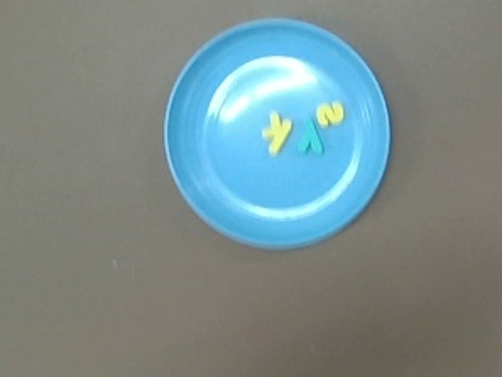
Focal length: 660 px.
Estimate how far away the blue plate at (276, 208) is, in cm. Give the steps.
Physical size ≈ 20.3 cm
Edges: (277, 19), (277, 249)
Size in the image = 249 - 19 = 230 px
Distance = focal length * physical size / size in the image = 660 * 20.3 / 230 = 58.3 cm
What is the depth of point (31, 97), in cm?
59.4
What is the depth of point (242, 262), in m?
0.615
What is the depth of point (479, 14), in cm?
58.7
